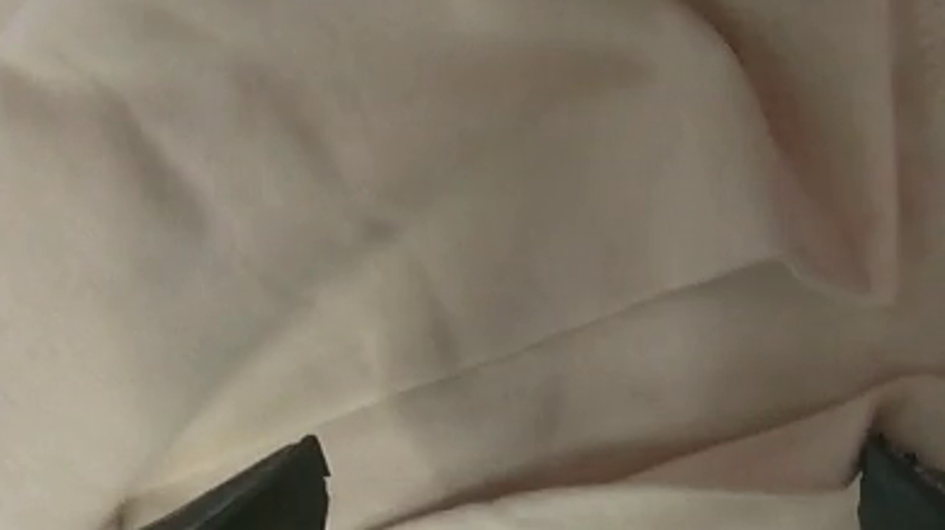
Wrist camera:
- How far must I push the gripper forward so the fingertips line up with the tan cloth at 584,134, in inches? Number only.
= 1.6
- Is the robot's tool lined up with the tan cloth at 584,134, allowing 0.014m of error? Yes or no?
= no
